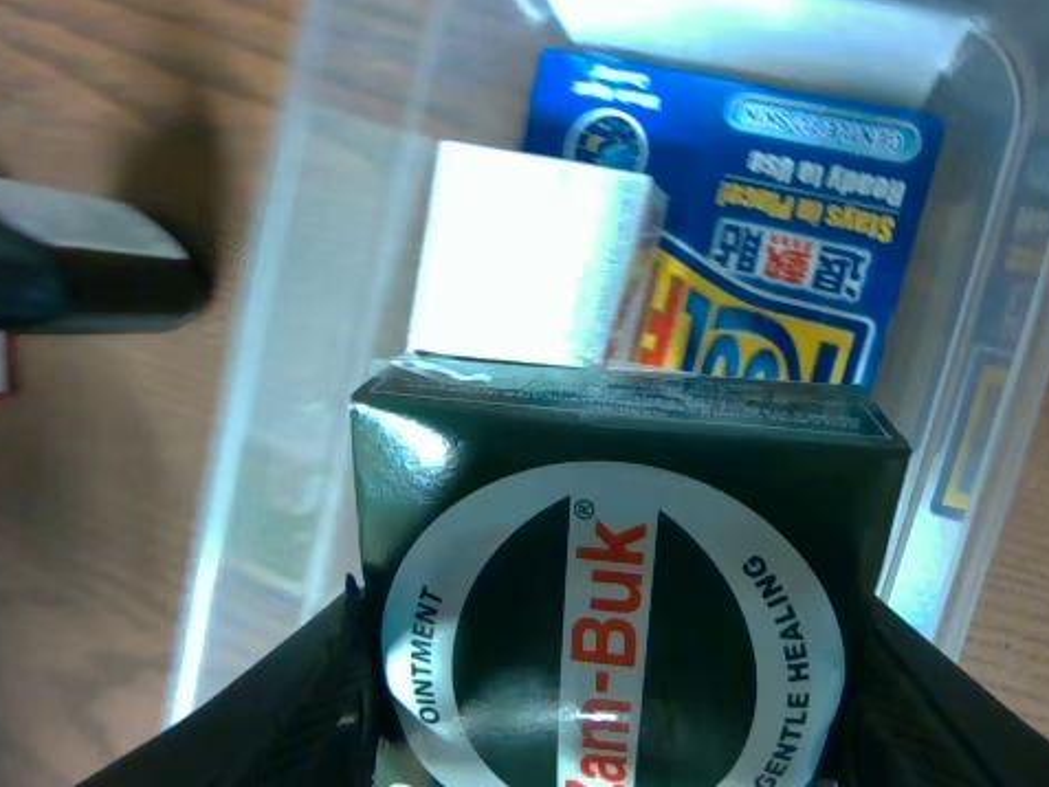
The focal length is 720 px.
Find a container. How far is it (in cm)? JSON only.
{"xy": [1021, 64], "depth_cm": 18.6}
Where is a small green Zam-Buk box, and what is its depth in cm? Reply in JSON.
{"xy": [625, 522], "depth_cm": 7.6}
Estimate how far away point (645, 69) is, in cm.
17.4
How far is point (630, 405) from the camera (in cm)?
8.0
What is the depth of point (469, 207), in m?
0.158
